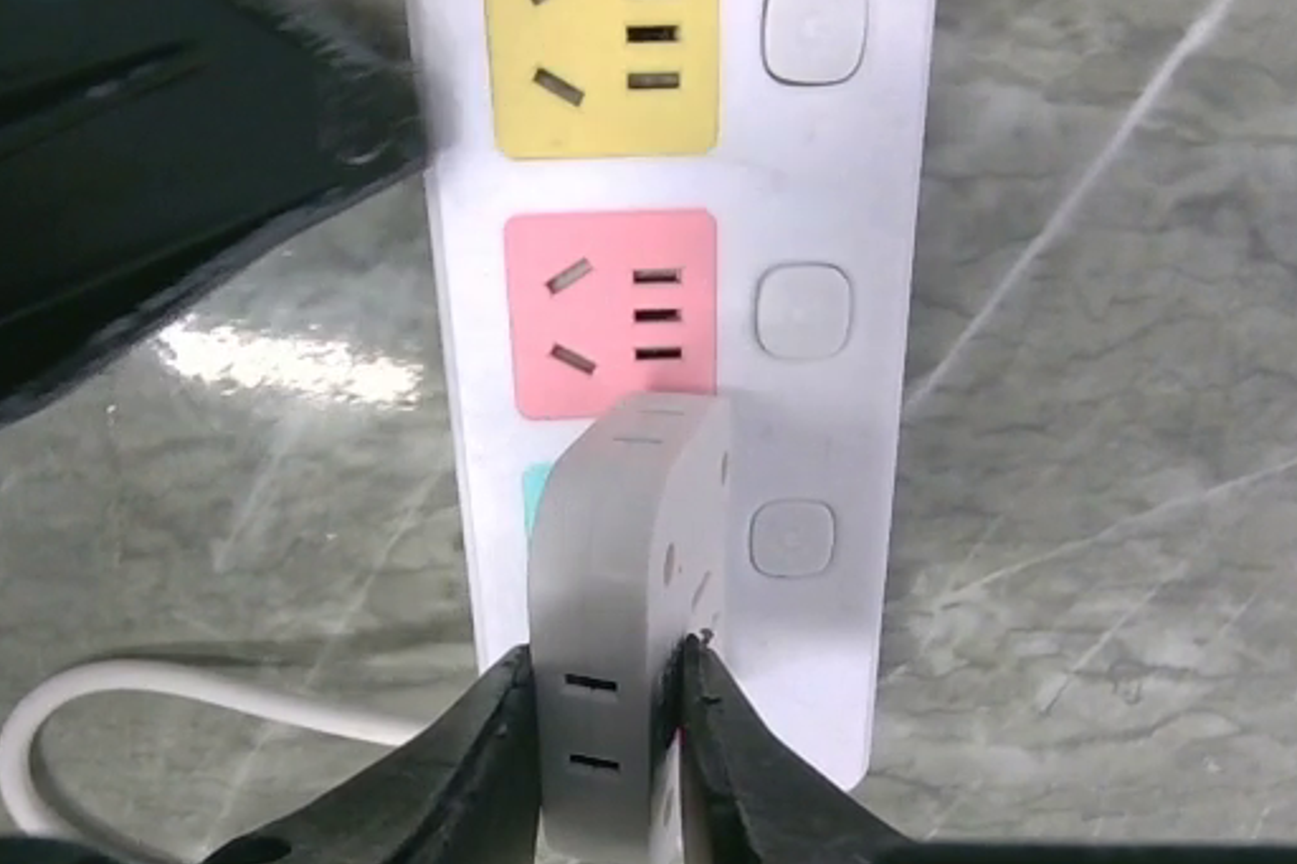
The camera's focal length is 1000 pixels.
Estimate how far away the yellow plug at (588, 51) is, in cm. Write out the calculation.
Physical span: about 3.4 cm
Edges: (490, 51), (718, 51)
Span in pixels = 718 - 490 = 228 px
Depth = focal length * physical span / span in pixels = 1000 * 3.4 / 228 = 14.9 cm
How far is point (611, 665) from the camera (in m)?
0.129
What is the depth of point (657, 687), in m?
0.134
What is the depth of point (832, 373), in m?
0.169
